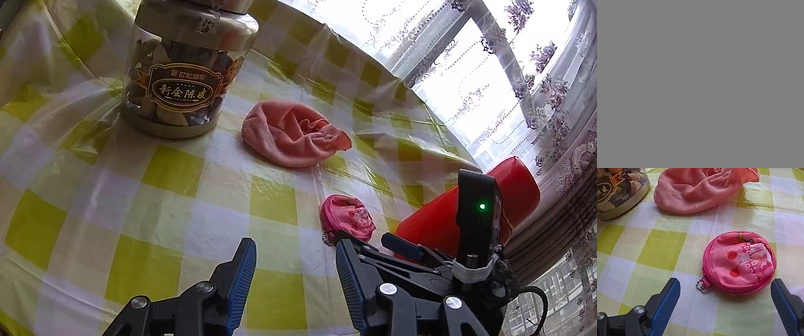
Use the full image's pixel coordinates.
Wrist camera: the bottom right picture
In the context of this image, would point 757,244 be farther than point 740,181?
No

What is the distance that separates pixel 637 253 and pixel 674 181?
0.127m

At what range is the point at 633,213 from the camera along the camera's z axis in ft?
0.779

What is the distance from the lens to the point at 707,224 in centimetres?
19.6

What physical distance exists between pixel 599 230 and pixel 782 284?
0.294 m

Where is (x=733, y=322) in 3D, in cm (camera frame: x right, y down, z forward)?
(2.8, 6.7, 12.8)

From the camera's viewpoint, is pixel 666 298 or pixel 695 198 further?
pixel 695 198

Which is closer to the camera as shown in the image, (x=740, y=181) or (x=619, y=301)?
(x=619, y=301)

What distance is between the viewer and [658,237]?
0.198m

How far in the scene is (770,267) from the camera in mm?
125

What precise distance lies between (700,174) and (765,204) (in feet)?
0.370

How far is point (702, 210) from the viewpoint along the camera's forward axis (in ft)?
0.687

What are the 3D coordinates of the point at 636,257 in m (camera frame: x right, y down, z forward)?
(-0.085, 0.008, 0.187)

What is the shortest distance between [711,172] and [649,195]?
123 millimetres

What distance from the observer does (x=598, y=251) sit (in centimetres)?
20.7

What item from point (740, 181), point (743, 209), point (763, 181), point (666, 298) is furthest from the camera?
point (763, 181)

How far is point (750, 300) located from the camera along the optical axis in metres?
0.136

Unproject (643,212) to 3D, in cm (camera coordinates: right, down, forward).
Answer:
(-9.8, -6.2, 23.3)

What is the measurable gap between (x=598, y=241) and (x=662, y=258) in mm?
143

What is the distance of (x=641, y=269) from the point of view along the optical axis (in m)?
0.176

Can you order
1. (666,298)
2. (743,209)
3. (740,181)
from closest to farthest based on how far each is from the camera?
(666,298) < (740,181) < (743,209)

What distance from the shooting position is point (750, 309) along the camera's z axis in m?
0.131

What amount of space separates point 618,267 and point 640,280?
44 mm
